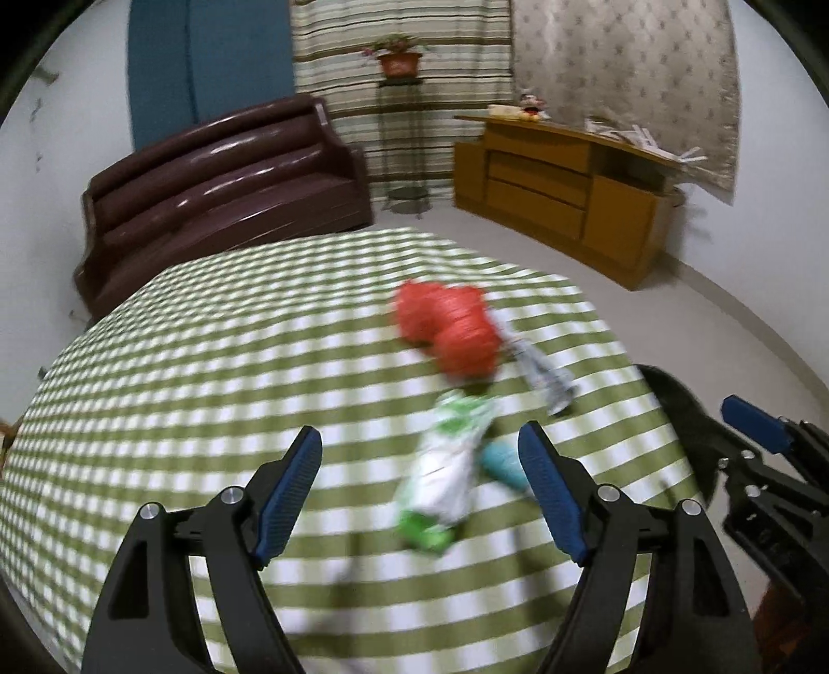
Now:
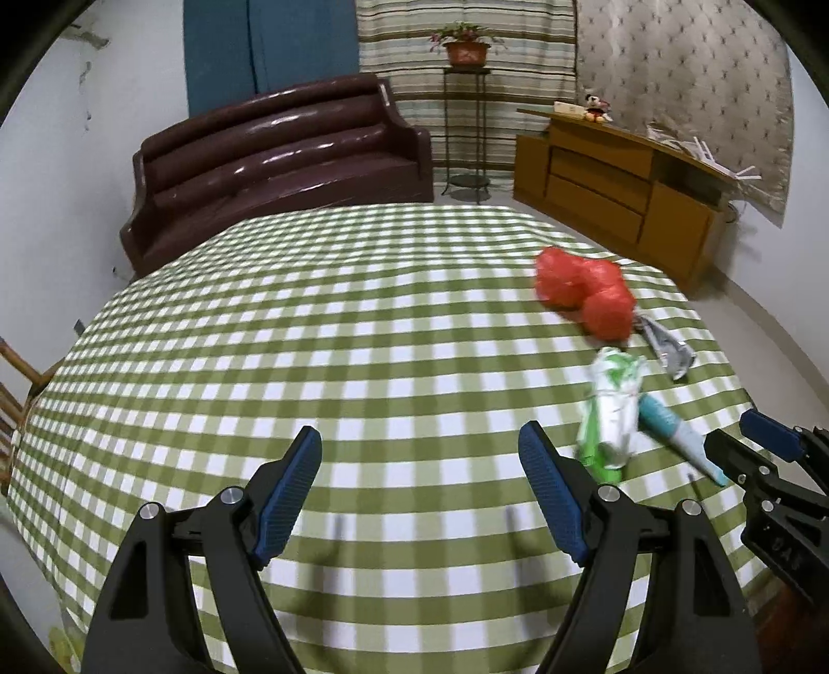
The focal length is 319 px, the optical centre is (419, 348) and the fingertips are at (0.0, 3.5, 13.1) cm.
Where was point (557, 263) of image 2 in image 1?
[412, 297]
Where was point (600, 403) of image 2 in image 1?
[422, 461]
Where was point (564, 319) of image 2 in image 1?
[423, 355]
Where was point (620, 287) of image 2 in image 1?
[476, 317]
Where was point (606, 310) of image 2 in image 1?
[457, 346]
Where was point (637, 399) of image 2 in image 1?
[473, 452]
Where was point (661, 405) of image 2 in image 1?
[512, 455]
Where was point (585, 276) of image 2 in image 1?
[436, 310]
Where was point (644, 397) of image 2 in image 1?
[488, 446]
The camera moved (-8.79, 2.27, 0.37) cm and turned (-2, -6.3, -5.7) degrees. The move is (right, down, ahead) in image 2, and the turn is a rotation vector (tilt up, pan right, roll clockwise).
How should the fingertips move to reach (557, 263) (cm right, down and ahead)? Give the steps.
In image 1: (412, 297)
Lens distortion: too large to triangulate
Depth ~ 23.9 cm
Right of the camera ~ 11.4 cm
Down from the camera ~ -7.0 cm
From the fingertips = (right, down, depth) - fingertips = (11.4, -7.0, 23.9) - (0.0, 3.5, 13.1) = (11.4, -10.5, 10.8) cm
Would the fingertips close on that exact spot? no
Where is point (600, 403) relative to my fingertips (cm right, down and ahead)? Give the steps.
In image 1: (422, 461)
Lens distortion: too large to triangulate
Depth ~ 15.5 cm
Right of the camera ~ 10.1 cm
Down from the camera ~ 3.1 cm
From the fingertips = (right, down, depth) - fingertips = (10.1, 3.1, 15.5) - (0.0, 3.5, 13.1) = (10.1, -0.4, 2.4) cm
Would the fingertips close on that exact spot? no
